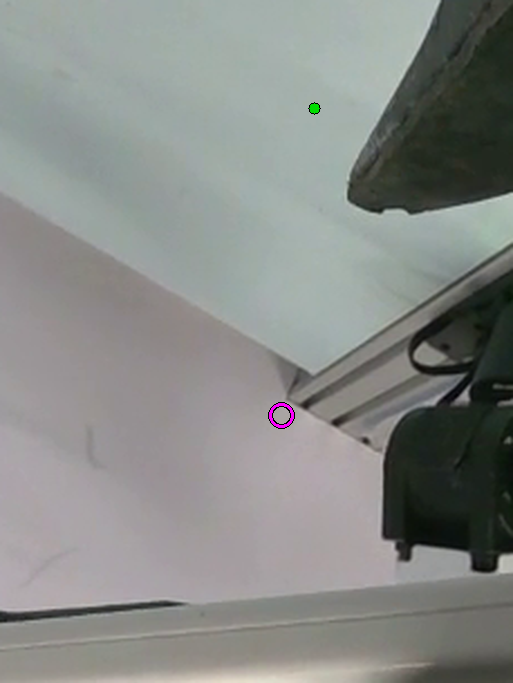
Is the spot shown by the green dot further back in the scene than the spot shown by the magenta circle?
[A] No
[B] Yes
A

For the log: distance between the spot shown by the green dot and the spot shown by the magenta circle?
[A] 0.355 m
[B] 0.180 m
A

